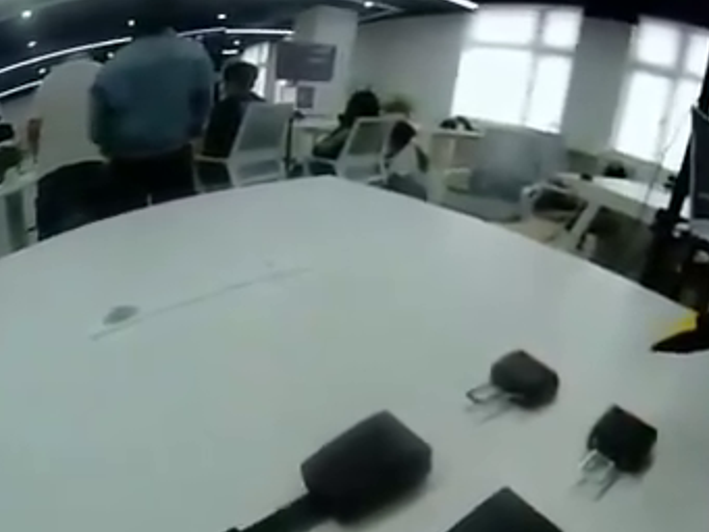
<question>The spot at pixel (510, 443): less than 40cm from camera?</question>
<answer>Yes</answer>
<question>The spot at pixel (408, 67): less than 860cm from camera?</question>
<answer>Yes</answer>
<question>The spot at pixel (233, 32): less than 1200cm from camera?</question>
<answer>Yes</answer>
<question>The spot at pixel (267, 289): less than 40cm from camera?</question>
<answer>No</answer>
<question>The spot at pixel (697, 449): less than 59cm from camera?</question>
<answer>Yes</answer>
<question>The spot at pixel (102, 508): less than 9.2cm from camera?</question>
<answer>No</answer>
